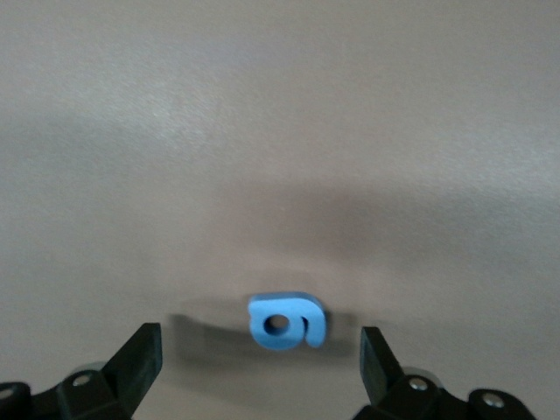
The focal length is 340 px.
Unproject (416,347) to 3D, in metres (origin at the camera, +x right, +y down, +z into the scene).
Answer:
(0.061, 0.061, 0.154)

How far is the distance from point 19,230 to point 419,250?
0.182 meters

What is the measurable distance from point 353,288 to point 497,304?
6.4 centimetres

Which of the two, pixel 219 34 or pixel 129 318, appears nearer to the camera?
pixel 219 34

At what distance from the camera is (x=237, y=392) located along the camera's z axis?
0.531 feet

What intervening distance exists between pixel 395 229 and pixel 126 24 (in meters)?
0.143

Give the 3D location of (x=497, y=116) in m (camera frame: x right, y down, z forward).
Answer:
(0.088, -0.040, 0.138)

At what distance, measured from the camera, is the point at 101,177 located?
15.0cm

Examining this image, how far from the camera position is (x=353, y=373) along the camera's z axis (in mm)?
157

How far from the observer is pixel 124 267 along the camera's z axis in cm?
15.6

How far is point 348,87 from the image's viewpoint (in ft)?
0.457

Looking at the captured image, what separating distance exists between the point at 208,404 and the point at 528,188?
0.175 meters

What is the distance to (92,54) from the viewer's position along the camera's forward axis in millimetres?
143

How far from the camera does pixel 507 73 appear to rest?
13.5 centimetres

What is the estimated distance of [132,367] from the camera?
124 millimetres

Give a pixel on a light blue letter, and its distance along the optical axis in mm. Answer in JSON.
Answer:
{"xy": [286, 321], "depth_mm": 153}
